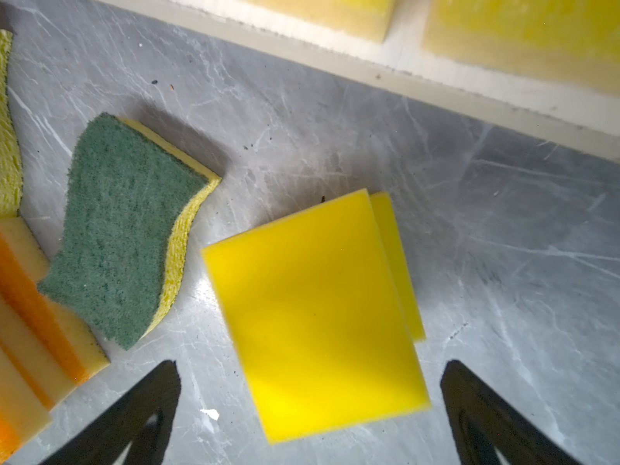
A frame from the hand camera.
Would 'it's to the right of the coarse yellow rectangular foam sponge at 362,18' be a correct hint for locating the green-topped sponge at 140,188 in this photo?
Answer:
no
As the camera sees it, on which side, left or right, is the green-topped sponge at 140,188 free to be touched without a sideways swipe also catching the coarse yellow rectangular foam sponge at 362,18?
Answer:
left
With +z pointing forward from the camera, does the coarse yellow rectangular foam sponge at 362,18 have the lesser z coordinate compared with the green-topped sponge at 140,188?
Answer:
yes
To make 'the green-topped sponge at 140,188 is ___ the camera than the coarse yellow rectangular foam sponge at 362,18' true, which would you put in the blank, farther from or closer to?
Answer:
farther from
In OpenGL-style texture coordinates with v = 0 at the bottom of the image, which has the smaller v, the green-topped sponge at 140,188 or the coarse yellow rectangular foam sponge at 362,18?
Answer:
the green-topped sponge
